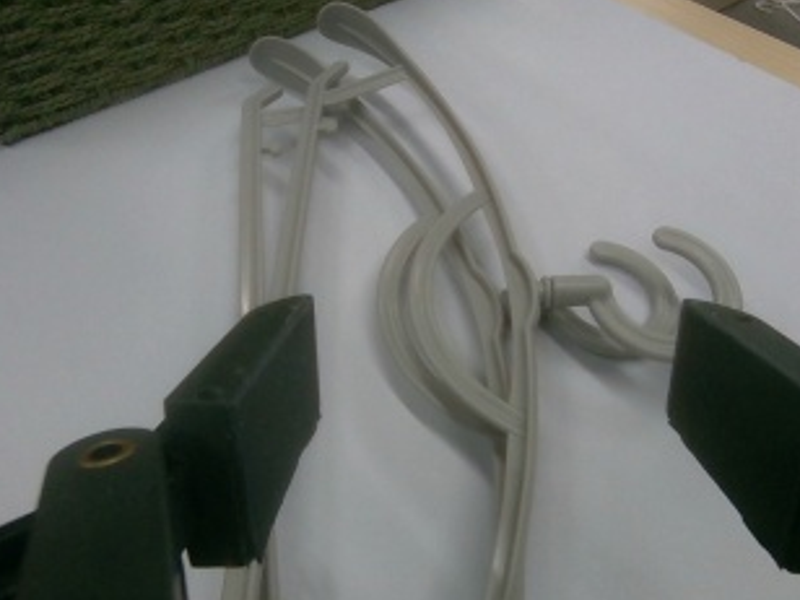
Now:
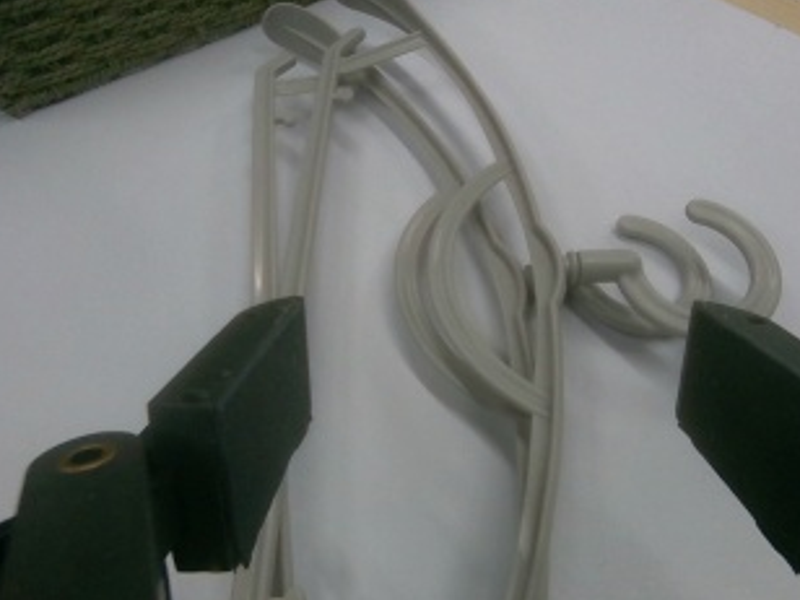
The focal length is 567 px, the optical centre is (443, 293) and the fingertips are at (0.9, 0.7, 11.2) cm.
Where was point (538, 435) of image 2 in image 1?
[514, 453]
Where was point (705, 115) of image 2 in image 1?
[671, 146]
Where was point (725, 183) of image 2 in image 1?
[690, 210]
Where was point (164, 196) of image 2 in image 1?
[152, 222]
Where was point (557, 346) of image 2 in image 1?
[531, 368]
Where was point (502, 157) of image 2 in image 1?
[480, 186]
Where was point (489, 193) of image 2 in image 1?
[468, 220]
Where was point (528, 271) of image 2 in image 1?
[504, 295]
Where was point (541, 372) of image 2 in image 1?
[517, 393]
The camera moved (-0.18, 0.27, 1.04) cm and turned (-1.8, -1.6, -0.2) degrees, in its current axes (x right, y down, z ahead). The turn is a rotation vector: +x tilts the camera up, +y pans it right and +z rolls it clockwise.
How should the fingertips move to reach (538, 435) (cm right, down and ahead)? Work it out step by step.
In image 1: (514, 453)
Lens distortion: small
Without the rotation = (514, 453) rotated by (1.8, 1.6, 0.2) degrees = (529, 435)
Disparity in x = 529 − 538 = -9 px, too small to triangulate
Depth ≈ 19.9 cm
Right of the camera = (x − centre x) × depth ÷ focal length = (538 − 443) × 19.9 ÷ 567 = 3.3 cm
Down from the camera = (y − centre y) × depth ÷ focal length = (435 − 293) × 19.9 ÷ 567 = 5.0 cm
From the fingertips = (right, down, depth) − fingertips = (3.3, 5.0, 19.9) − (0.9, 0.7, 11.2) = (2.4, 4.3, 8.7) cm
Between the fingers? no
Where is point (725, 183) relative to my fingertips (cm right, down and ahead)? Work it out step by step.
In image 1: (690, 210)
Lens distortion: small, but the point shifts too little to triangulate reliably
Depth ≈ 28.3 cm
Right of the camera = (x − centre x) × depth ÷ focal length = (725 − 443) × 28.3 ÷ 567 = 14.1 cm
Down from the camera = (y − centre y) × depth ÷ focal length = (183 − 293) × 28.3 ÷ 567 = -5.5 cm
From the fingertips = (right, down, depth) − fingertips = (14.1, -5.5, 28.3) − (0.9, 0.7, 11.2) = (13.2, -6.2, 17.1) cm
Between the fingers? no
